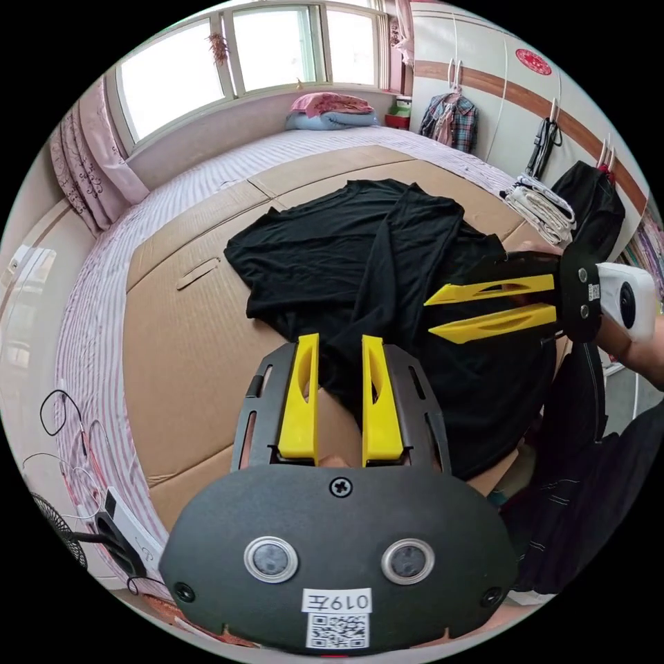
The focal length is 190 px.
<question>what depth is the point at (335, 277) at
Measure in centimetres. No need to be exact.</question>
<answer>41 cm</answer>
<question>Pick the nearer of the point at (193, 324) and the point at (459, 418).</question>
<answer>the point at (459, 418)</answer>
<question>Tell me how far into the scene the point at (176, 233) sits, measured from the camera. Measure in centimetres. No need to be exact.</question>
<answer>58 cm</answer>
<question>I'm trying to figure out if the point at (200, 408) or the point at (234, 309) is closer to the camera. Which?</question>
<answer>the point at (200, 408)</answer>
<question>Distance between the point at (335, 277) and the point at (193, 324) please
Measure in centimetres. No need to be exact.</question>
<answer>35 cm</answer>
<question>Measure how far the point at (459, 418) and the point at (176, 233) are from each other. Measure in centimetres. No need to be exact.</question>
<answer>109 cm</answer>
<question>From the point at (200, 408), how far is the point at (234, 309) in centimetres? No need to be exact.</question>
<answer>22 cm</answer>
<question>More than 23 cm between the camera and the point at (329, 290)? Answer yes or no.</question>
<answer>yes</answer>
